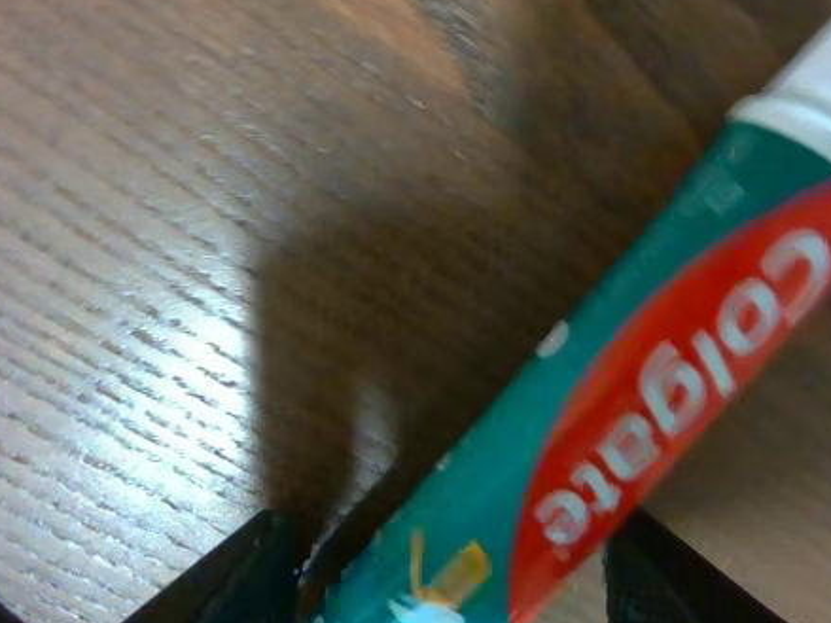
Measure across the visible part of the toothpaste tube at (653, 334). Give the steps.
Real size ≈ 2.0 cm
Opposite edges: (598, 288), (729, 399)
Apparent size = √((729 − 598)² + (399 − 288)²) = 172 px
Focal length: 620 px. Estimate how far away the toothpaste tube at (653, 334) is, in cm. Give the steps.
Distance = focal length × real size / apparent size = 620 × 2.0 / 172 = 7.2 cm
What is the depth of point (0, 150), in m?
0.080
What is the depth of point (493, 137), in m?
0.083
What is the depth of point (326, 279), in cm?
8.7
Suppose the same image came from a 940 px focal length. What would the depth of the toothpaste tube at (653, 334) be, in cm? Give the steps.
Distance = focal length × real size / apparent size = 940 × 2.0 / 172 = 10.9 cm
